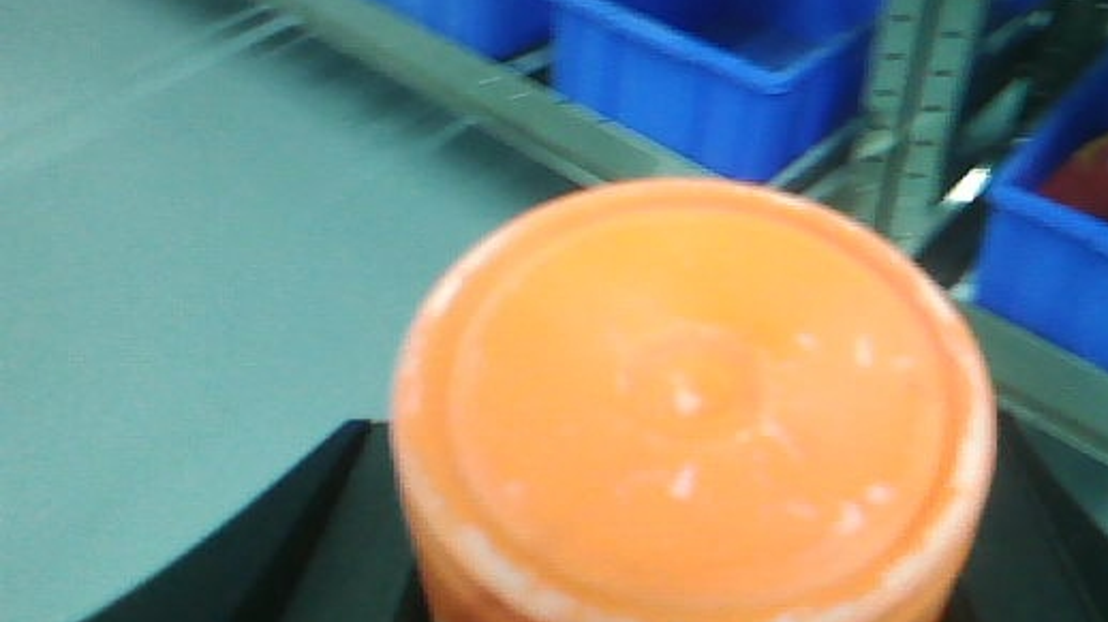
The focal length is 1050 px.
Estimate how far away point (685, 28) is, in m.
1.570
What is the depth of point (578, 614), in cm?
7.8
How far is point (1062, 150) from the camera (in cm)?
125.4
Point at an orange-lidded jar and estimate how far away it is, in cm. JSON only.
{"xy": [694, 424], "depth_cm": 8.9}
